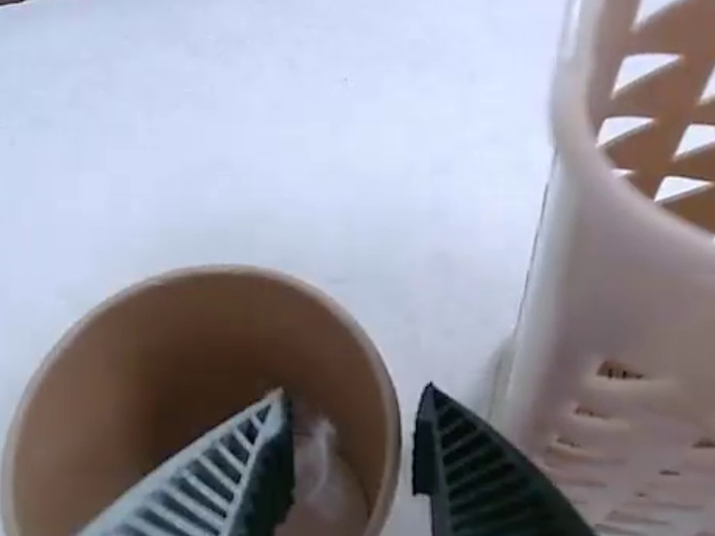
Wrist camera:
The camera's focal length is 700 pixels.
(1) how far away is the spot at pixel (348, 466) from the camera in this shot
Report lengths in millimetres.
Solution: around 201 millimetres
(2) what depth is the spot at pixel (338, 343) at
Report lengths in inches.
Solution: around 6.6 inches
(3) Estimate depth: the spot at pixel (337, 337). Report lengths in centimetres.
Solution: around 16.7 centimetres
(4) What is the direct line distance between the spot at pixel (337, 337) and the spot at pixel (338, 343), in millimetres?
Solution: around 2 millimetres
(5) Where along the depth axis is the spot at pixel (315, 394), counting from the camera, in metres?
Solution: around 0.194 metres
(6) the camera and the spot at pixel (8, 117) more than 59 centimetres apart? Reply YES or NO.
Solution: NO
